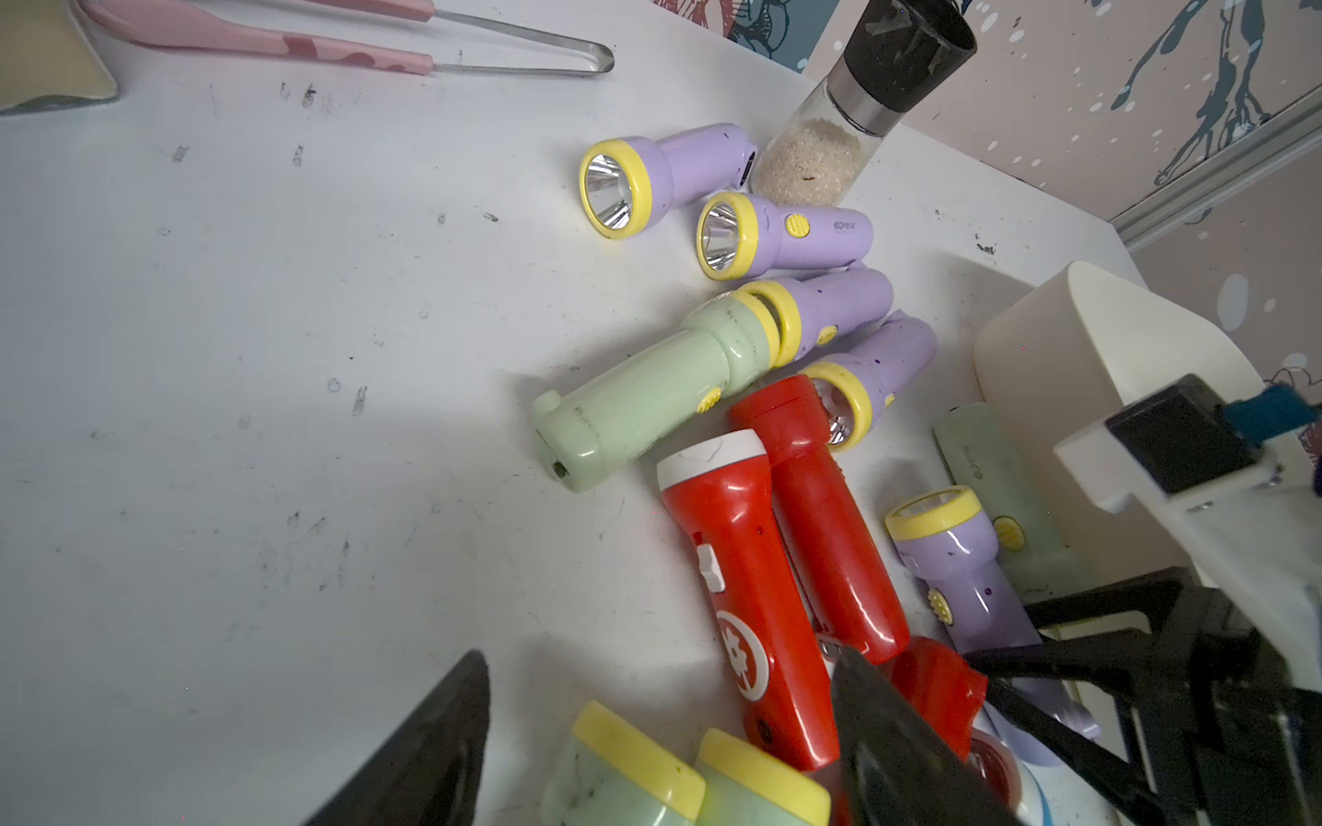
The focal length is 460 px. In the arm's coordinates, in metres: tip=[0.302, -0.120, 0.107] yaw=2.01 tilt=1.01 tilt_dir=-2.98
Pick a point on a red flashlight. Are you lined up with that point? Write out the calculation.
Red flashlight: pixel (837, 560)
Going straight down, the gripper lands at: (555, 666)
Offset right in the picture: about 0.111 m
Offset up in the picture: about 0.037 m
Picture right, in the arm's axes = (cos(yaw), sin(yaw)) = (cos(2.01), sin(2.01)) = (-0.425, 0.905)
Picture up, in the arm's axes = (-sin(yaw), cos(yaw)) = (-0.905, -0.425)
Move = offset right * picture right + offset up * picture up = 0.111 * (-0.425, 0.905) + 0.037 * (-0.905, -0.425) = (-0.081, 0.085) m
Goal = tip + move = (0.302, -0.120) + (-0.081, 0.085) = (0.221, -0.035) m
Distance to move = sqrt((-0.081)^2 + 0.085^2) = 0.117 m
Lined up (within 0.02 m)? 0.117 >= 0.02, so no
